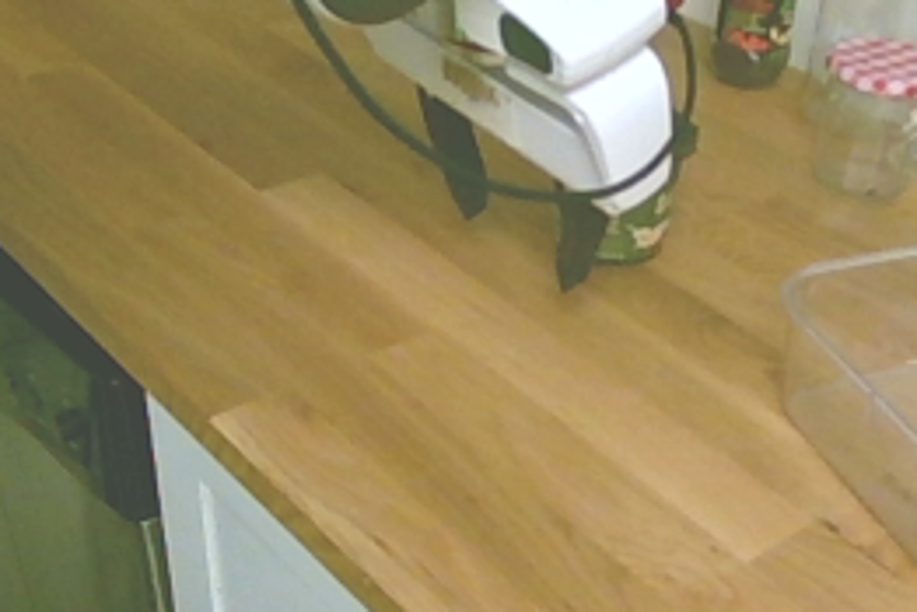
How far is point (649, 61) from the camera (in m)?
0.622
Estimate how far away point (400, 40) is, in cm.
71.3
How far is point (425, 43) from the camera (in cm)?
69.7
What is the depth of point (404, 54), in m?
0.719
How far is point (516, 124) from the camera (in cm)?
67.6
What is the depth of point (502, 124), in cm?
68.6
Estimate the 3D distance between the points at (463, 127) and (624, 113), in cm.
16.1
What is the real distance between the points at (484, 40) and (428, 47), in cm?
9.0
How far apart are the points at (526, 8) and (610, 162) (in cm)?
7.8
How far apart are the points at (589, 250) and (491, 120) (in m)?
0.089
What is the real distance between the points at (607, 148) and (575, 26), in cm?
5.7
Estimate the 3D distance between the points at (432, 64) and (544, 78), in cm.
11.1
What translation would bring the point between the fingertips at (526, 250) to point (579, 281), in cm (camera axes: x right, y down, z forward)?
3.1, 2.1, -3.3
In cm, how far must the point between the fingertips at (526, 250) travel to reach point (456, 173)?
5.9
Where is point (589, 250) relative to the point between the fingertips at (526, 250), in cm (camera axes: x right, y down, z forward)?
3.7, 0.6, -5.1
